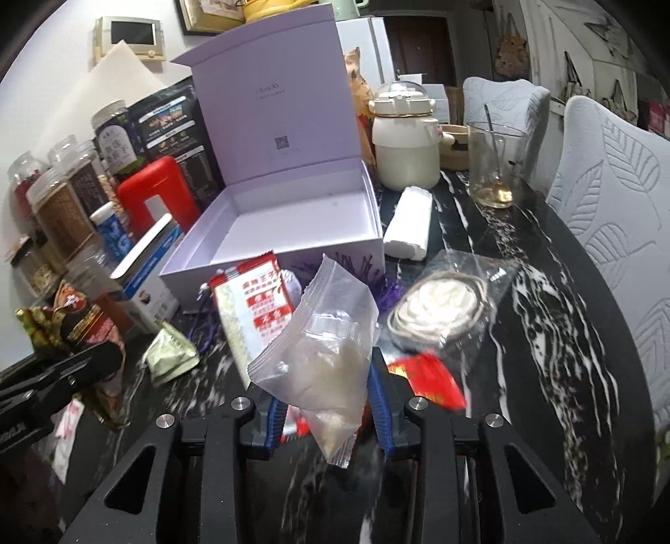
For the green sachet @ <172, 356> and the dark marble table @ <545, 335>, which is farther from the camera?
the green sachet
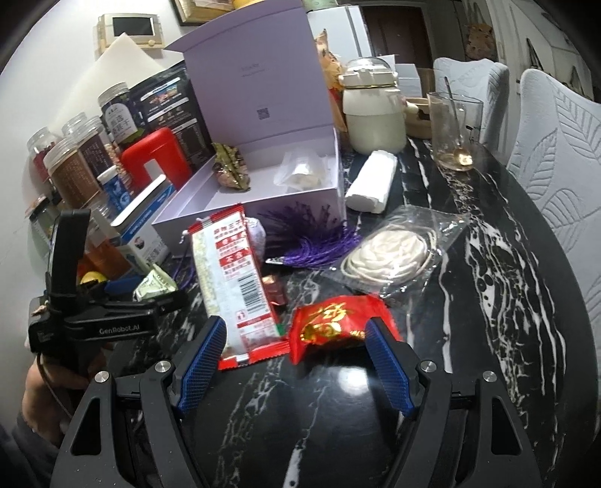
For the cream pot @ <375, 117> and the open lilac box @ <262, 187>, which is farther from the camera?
the open lilac box
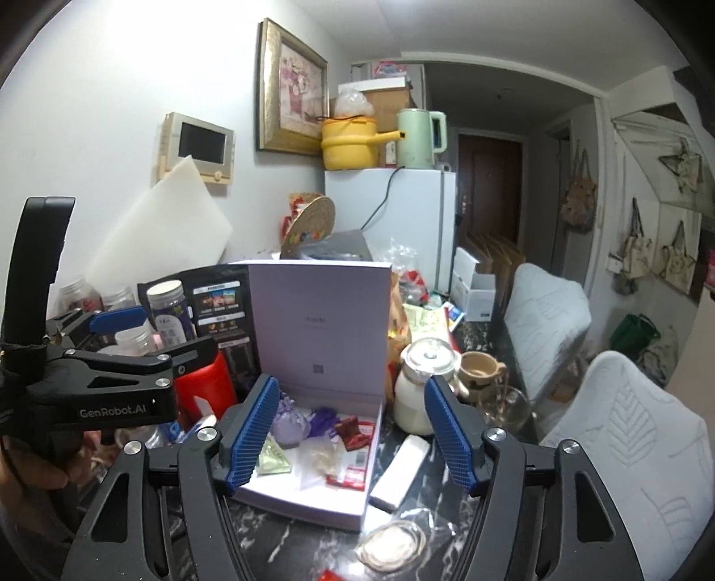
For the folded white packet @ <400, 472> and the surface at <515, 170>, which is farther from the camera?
the surface at <515, 170>
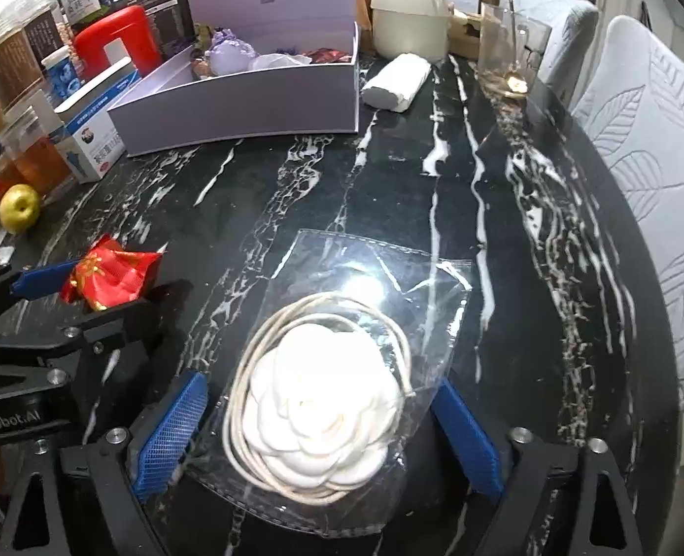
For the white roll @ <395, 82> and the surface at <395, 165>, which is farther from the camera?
the white roll @ <395, 82>
